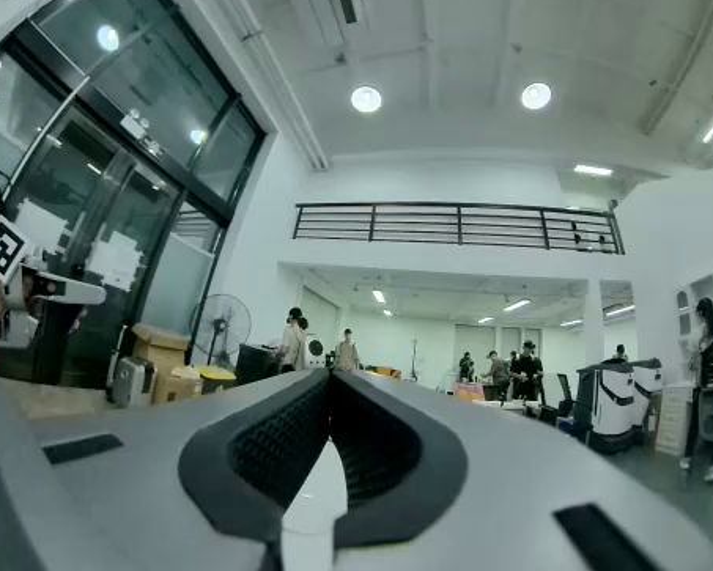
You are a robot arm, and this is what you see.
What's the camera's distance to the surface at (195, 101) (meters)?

2.29 m

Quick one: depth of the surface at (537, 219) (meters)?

3.46 m

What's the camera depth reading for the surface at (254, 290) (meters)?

3.56 m

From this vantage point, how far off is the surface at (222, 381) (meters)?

2.25 m

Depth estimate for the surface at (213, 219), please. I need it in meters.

3.00 m

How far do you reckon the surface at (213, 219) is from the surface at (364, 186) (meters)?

2.88 m

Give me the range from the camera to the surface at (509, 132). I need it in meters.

3.64 m

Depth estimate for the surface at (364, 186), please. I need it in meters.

4.44 m

